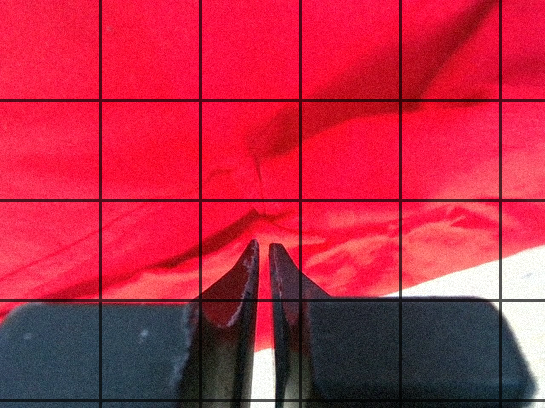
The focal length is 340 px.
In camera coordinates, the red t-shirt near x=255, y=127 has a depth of 15.0 cm.
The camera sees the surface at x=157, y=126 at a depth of 14.5 cm.
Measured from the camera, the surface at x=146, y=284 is 18.8 cm away.
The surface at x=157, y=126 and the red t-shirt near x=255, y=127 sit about 4.3 cm from each other.
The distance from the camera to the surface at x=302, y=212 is 15.7 cm.
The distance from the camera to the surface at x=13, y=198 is 15.7 cm.
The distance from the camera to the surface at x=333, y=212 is 14.5 cm.
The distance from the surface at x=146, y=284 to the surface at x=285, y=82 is 13.2 cm.
